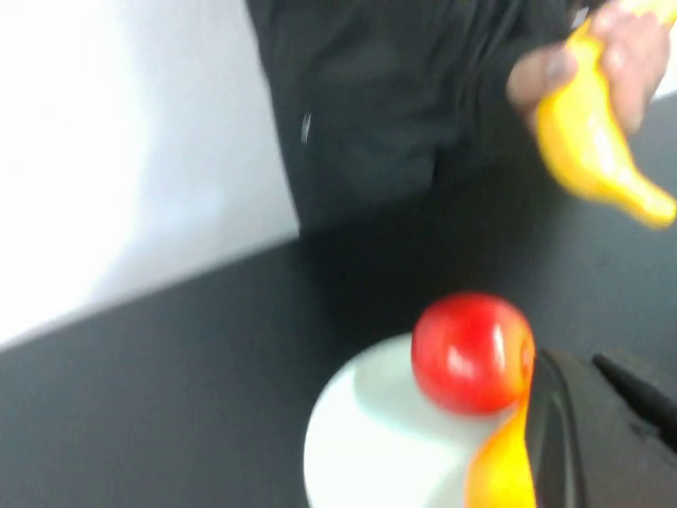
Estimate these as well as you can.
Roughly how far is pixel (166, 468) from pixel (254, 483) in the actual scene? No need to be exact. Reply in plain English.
approx 79 millimetres
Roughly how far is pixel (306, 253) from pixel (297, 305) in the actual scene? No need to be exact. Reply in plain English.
approx 71 millimetres
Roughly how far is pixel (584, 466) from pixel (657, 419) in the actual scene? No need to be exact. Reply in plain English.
approx 24 millimetres
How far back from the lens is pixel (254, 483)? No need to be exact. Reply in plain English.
That's 453 millimetres.
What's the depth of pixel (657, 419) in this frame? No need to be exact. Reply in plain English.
Close to 86 millimetres.
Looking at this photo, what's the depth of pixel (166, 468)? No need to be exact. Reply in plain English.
488 millimetres.
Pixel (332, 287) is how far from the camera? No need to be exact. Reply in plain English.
Roughly 583 millimetres.
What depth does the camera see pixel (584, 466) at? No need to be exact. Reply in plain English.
The depth is 69 millimetres.
